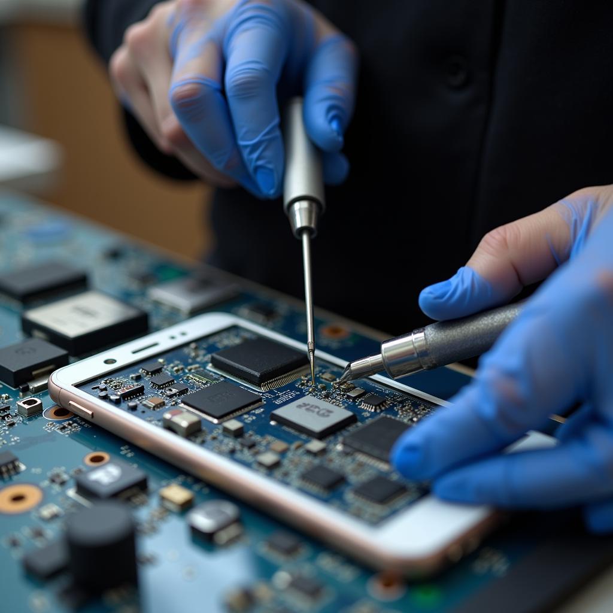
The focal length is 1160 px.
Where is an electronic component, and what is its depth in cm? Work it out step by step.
Location: (85, 322)
Edge pixels: (21, 323), (146, 321)
Apparent size = √((146 - 21)² + (323 - 321)²) = 125 px
Real size ≈ 4.5 cm
Distance from the camera = focal length · real size / apparent size = 1160 · 4.5 / 125 = 41.8 cm
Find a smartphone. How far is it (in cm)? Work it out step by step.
Location: (276, 436)
Edge pixels: (101, 353), (481, 534)
Apparent size = √((481 - 101)² + (534 - 353)²) = 421 px
Real size ≈ 12.3 cm
Distance from the camera = focal length · real size / apparent size = 1160 · 12.3 / 421 = 33.9 cm
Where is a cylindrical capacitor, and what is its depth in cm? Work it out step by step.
Location: (102, 546)
Edge pixels: (102, 502), (103, 590)
Apparent size = √((103 - 102)² + (590 - 502)²) = 88 px
Real size ≈ 2.2 cm
Distance from the camera = focal length · real size / apparent size = 1160 · 2.2 / 88 = 29.0 cm
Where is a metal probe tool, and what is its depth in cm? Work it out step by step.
Location: (303, 198)
Edge pixels: (296, 97), (312, 384)
Apparent size = √((312 - 296)² + (384 - 97)²) = 287 px
Real size ≈ 10.1 cm
Distance from the camera = focal length · real size / apparent size = 1160 · 10.1 / 287 = 40.8 cm
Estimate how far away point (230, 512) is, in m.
0.312
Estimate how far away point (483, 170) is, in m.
0.426
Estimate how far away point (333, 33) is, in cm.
45.7
